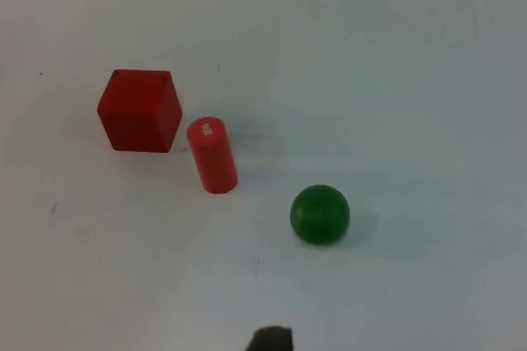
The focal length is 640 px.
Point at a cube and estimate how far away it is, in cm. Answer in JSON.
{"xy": [138, 109], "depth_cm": 50.8}
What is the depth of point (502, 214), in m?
0.487
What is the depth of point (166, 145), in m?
0.541
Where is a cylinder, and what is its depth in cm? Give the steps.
Position in the image: (212, 153)
Edge pixels: (195, 161), (231, 149)
Size in pixels = sqrt((231 - 195)^2 + (161 - 149)^2) = 38 px
Real size: about 2.8 cm
Distance = focal length * real size / size in pixels = 640 * 2.8 / 38 = 47.2 cm
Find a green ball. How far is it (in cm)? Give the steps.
Position in the image: (318, 213)
Edge pixels: (319, 184), (319, 245)
Size in pixels = 245 - 184 = 61 px
Real size: about 4.4 cm
Distance = focal length * real size / size in pixels = 640 * 4.4 / 61 = 46.2 cm
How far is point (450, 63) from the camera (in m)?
0.603
